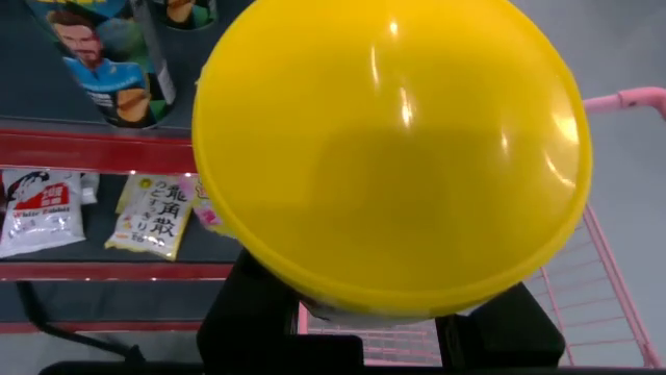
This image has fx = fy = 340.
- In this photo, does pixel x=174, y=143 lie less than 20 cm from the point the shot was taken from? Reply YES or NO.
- NO.
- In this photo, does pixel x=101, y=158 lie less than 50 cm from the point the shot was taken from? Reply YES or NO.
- YES.
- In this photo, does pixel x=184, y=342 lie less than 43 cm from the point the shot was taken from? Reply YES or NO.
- NO.
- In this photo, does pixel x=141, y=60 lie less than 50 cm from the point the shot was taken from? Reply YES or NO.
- YES.
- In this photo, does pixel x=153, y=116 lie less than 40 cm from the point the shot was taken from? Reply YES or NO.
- YES.
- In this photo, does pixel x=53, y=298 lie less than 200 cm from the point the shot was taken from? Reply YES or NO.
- YES.
